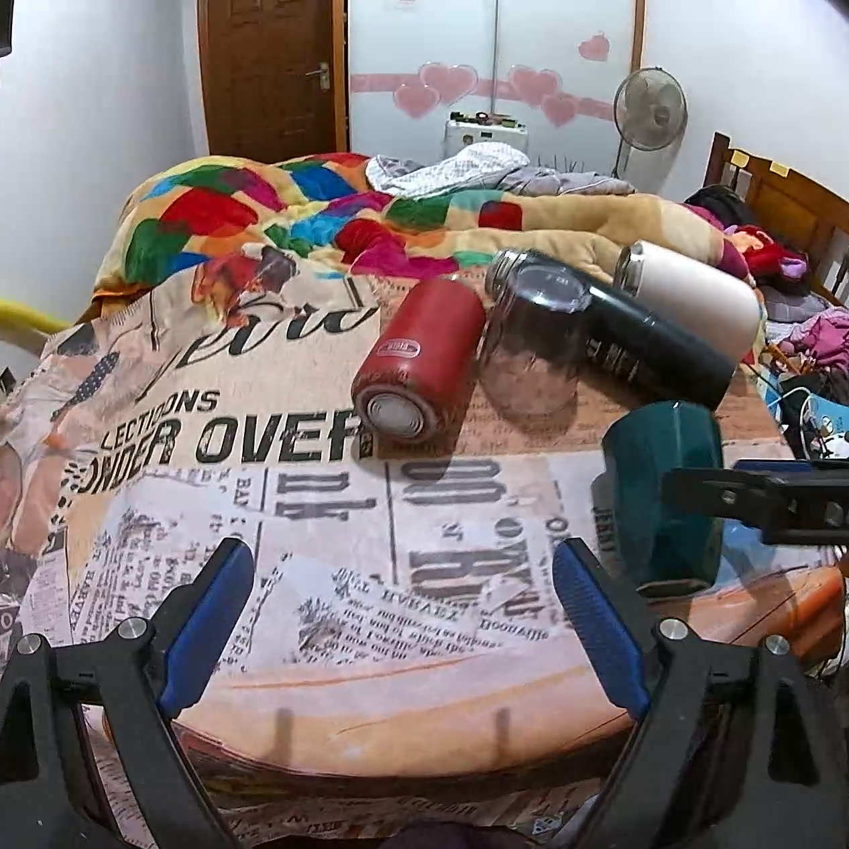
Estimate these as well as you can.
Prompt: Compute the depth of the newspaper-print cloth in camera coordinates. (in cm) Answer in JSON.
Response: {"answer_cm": 16.7}

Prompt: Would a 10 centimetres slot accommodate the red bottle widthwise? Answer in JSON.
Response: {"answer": true}

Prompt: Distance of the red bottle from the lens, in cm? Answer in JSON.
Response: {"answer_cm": 20.7}

